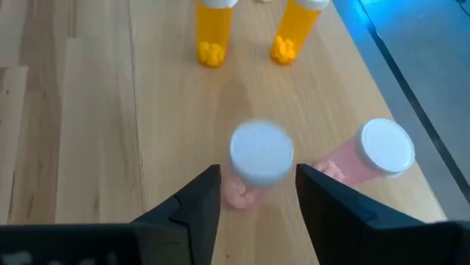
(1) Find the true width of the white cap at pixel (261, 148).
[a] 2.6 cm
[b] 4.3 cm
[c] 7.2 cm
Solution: [a]
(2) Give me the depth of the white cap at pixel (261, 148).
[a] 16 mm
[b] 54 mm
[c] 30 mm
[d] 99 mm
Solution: [d]
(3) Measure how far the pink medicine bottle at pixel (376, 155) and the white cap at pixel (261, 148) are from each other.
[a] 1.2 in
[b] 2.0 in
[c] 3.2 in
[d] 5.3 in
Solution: [b]
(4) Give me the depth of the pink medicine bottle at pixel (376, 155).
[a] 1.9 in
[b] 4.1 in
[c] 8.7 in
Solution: [b]
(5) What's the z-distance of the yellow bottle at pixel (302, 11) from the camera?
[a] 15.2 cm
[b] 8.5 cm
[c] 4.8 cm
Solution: [a]
